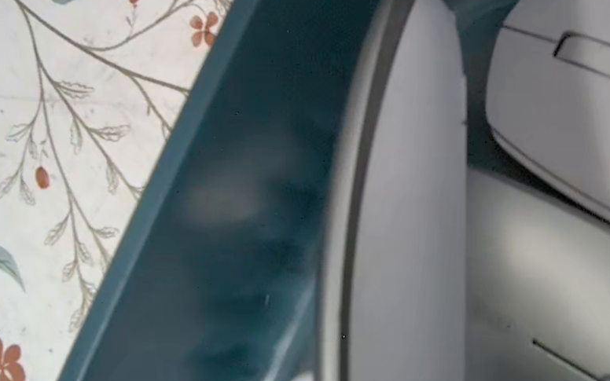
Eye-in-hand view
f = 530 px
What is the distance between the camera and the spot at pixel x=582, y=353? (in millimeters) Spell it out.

One hundred six millimetres.

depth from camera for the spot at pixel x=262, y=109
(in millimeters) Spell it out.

One hundred thirteen millimetres.

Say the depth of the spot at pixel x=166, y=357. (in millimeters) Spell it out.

One hundred twenty-seven millimetres.

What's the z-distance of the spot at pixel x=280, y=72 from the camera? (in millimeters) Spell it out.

One hundred twelve millimetres.

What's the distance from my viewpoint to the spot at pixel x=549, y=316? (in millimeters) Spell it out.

One hundred seven millimetres.

